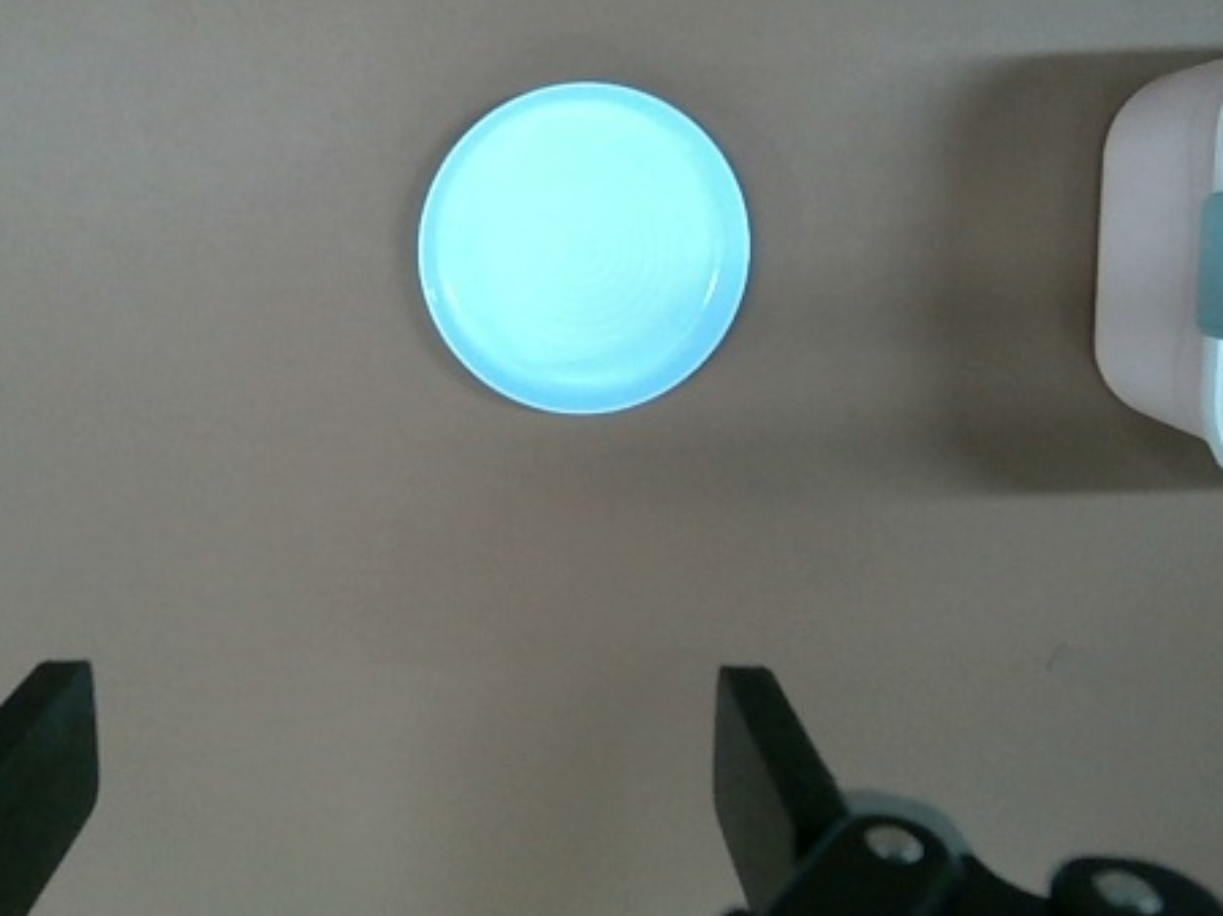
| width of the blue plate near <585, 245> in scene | 18.7 centimeters |
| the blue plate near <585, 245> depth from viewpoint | 60.5 centimeters |
